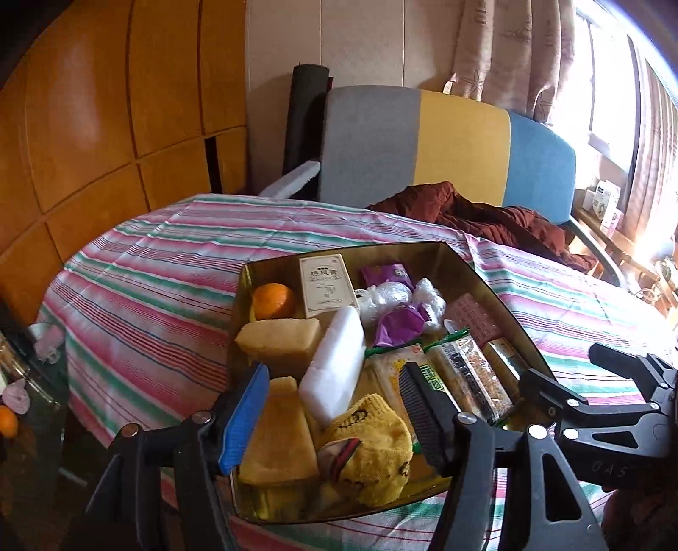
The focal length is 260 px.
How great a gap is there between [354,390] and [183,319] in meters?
0.234

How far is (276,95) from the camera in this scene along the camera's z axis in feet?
3.354

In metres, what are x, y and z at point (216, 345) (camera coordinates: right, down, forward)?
(-0.132, 0.056, 0.270)

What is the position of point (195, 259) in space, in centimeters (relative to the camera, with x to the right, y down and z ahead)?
(-23.9, -6.3, 40.3)

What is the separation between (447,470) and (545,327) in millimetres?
351

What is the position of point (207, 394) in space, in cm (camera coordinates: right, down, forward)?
(-12.3, 9.6, 22.1)

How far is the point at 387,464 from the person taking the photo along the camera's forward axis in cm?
12.9

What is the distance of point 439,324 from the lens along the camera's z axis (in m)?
0.264

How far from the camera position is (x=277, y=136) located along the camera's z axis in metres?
1.162

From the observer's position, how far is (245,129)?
44.65 inches

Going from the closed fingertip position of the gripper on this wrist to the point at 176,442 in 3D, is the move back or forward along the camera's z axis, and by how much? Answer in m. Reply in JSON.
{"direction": "back", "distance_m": 0.069}

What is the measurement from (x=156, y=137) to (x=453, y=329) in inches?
40.41

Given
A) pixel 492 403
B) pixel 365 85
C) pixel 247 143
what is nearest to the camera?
pixel 492 403

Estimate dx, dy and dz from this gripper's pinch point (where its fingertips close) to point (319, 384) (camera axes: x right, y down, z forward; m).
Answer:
(-0.009, 0.026, 0.043)

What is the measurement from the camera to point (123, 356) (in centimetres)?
24.3

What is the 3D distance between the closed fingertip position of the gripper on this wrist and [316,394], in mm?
51

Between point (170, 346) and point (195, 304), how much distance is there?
75 mm

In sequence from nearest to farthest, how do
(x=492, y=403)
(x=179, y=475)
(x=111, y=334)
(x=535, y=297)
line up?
(x=179, y=475), (x=492, y=403), (x=111, y=334), (x=535, y=297)

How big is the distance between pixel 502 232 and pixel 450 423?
62.4cm

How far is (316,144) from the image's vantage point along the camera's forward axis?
989 millimetres

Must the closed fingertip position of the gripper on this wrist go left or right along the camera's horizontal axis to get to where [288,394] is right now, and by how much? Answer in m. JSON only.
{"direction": "left", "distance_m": 0.030}

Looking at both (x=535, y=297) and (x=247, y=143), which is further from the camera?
(x=247, y=143)

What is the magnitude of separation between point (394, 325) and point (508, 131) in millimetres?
1027

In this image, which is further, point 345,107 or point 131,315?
point 345,107

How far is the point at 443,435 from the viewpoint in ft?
0.227

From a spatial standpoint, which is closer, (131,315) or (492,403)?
(492,403)

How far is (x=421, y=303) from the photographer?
27.3 cm
